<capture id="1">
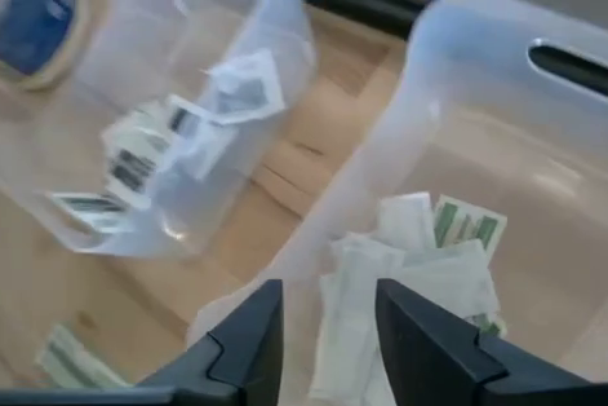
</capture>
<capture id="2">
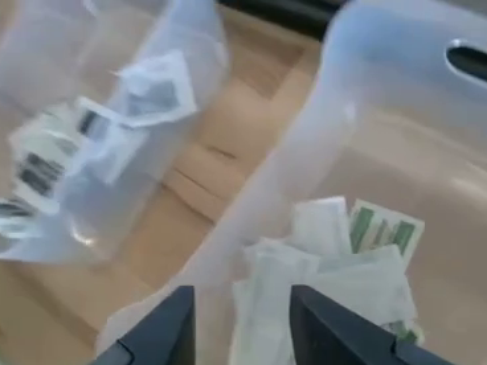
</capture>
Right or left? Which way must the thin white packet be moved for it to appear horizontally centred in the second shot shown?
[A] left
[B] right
A
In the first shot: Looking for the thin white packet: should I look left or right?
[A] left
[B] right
B
